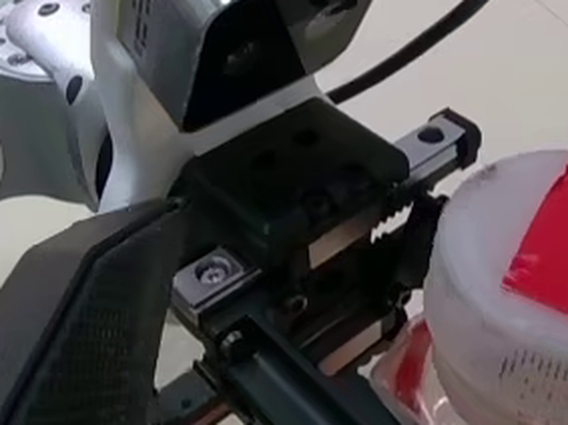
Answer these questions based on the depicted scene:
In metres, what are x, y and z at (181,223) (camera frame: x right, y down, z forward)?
(-0.013, 0.001, 0.102)

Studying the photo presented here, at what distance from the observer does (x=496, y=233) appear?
3.96 inches

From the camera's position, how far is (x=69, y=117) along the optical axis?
0.22m

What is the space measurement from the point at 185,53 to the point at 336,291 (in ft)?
0.25

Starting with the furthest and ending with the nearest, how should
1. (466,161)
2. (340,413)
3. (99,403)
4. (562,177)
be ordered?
(466,161) > (340,413) > (562,177) > (99,403)

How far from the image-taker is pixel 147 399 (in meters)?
0.09

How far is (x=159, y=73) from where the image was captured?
14.6 centimetres

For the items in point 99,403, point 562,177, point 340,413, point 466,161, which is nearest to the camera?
point 99,403

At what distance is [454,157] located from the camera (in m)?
0.19

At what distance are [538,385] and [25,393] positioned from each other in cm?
5.8

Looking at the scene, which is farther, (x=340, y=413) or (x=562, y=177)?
(x=340, y=413)

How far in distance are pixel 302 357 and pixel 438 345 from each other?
4.3cm

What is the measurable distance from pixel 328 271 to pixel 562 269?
9.0 centimetres

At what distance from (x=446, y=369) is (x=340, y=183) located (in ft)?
0.22

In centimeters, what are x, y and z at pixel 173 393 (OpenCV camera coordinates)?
(-2.3, 3.9, 17.7)

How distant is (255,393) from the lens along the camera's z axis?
150 mm

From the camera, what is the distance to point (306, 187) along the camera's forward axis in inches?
6.50

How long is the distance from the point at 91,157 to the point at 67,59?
27 mm

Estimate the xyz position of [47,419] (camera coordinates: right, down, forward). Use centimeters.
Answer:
(-1.9, 1.6, 6.7)

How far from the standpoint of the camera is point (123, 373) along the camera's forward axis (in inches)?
3.26

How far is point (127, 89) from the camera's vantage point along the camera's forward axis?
16.1 centimetres

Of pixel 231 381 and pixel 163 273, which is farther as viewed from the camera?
pixel 231 381

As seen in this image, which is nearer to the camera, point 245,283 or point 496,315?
point 496,315
